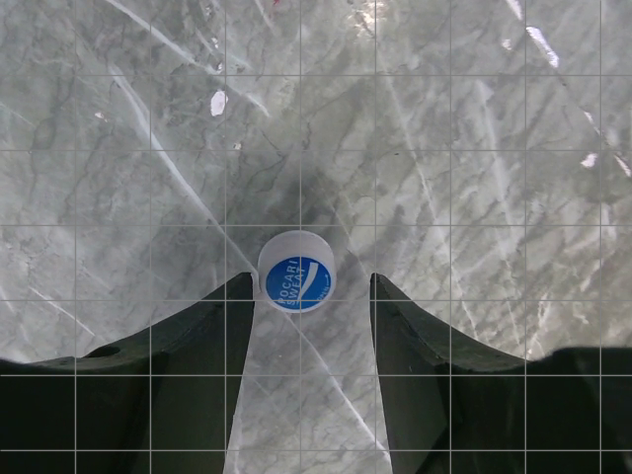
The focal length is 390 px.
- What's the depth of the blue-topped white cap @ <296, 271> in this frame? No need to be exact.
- 13 cm.
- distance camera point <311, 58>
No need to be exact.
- 12 cm.
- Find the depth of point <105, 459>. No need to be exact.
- 6 cm.
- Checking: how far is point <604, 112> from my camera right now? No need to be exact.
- 14 cm.
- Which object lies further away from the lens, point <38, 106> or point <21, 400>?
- Point <38, 106>.
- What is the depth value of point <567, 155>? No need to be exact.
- 15 cm.
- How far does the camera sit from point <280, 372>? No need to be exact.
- 19 cm.
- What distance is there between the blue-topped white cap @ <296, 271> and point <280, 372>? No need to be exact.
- 8 cm.
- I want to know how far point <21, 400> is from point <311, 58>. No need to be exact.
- 11 cm.
